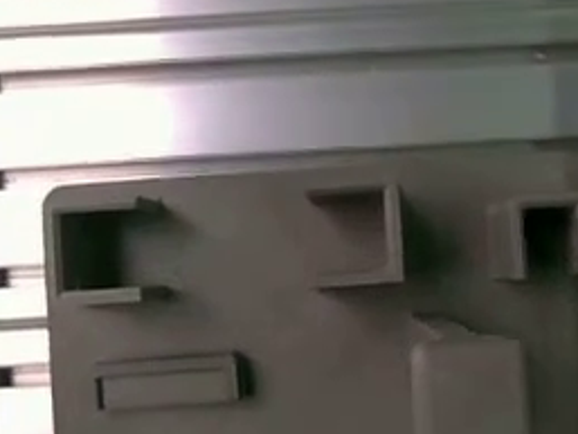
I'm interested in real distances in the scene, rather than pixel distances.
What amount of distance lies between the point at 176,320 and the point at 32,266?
64 mm

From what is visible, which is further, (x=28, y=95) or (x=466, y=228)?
(x=28, y=95)

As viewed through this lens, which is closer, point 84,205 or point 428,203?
point 84,205

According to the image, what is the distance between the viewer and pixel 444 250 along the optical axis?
13.80 inches

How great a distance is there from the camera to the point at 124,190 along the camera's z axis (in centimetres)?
36.1

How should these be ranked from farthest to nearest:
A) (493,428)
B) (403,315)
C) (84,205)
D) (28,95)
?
(28,95) → (403,315) → (84,205) → (493,428)

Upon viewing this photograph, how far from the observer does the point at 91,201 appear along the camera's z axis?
32.5 centimetres

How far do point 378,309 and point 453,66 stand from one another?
0.103 m

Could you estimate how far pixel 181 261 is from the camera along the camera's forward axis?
0.357 m

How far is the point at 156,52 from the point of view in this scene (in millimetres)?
370

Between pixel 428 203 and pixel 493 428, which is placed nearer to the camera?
pixel 493 428

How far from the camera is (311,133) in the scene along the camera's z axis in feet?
1.188

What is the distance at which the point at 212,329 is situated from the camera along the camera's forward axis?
0.354 meters

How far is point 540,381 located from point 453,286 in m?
0.051

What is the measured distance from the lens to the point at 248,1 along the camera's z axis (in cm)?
36.8

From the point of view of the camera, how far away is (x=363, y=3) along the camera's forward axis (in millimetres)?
364

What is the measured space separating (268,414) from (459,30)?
173 millimetres

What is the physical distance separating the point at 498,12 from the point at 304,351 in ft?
0.519

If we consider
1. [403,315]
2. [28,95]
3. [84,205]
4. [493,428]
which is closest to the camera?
[493,428]

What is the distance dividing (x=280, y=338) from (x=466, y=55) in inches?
5.39

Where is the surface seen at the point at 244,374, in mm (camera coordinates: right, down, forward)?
(-17, 62, 352)

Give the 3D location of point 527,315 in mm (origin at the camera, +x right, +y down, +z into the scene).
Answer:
(95, 39, 347)

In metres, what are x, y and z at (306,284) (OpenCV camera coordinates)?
(0.007, 0.027, 0.352)
